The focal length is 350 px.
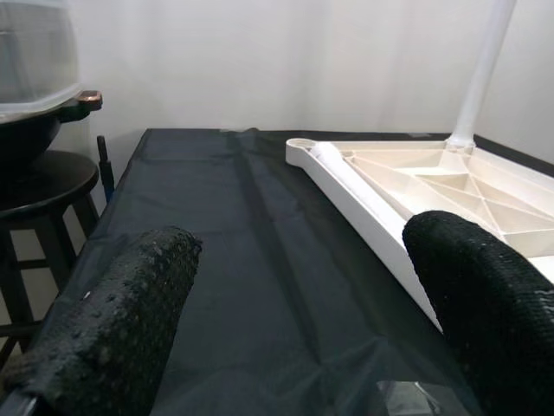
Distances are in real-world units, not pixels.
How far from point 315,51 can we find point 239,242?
54.1 cm

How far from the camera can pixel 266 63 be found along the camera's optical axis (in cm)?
73.3

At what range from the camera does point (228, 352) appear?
0.796 ft

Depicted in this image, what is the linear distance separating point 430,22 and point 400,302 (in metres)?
0.713

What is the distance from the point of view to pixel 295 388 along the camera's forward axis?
0.223 metres

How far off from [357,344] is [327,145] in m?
0.352

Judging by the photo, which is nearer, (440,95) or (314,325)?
(314,325)

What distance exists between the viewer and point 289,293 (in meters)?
0.299

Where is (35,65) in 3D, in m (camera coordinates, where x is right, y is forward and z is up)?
(-0.333, 0.476, 0.190)

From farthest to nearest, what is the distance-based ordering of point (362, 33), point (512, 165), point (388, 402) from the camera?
point (362, 33), point (512, 165), point (388, 402)

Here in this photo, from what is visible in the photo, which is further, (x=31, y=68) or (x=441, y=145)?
(x=441, y=145)

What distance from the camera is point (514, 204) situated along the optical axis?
1.527ft

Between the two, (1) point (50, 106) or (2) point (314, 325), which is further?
(1) point (50, 106)

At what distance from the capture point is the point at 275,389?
0.727 ft

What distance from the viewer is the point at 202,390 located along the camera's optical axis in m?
0.217

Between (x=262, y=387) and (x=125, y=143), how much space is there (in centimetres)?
64.4

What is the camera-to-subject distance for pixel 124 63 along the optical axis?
66.8cm

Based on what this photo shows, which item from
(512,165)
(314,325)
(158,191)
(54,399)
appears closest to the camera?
(54,399)

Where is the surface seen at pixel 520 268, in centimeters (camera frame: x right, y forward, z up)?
(4.6, 6.7, -1.2)

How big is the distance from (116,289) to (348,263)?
299mm

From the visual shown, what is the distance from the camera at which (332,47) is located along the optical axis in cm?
75.0

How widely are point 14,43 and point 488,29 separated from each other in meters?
0.708

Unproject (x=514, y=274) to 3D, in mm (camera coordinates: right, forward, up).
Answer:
(44, 66, -13)
